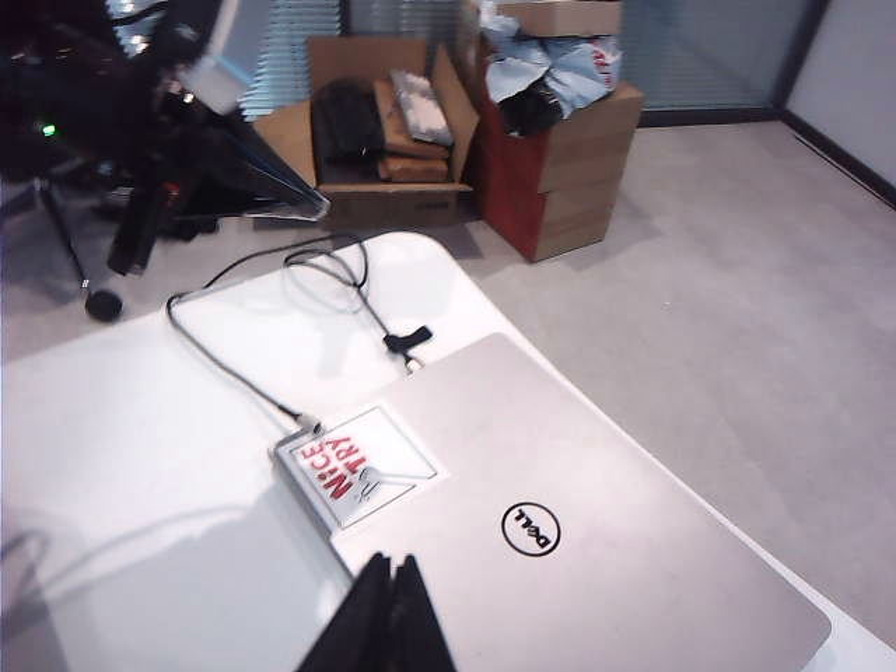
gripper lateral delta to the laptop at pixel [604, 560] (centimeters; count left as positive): -10.1
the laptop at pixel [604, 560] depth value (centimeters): 41.8
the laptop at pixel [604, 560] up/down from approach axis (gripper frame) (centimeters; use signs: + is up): -26.3
